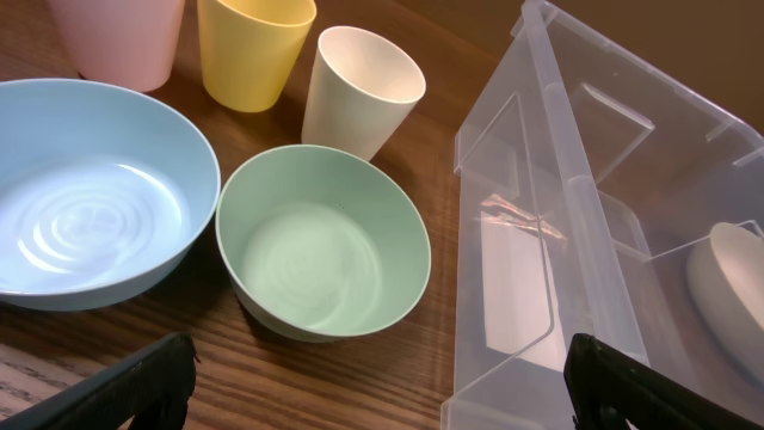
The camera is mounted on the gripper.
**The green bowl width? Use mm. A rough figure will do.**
113

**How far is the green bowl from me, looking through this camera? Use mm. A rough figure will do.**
250

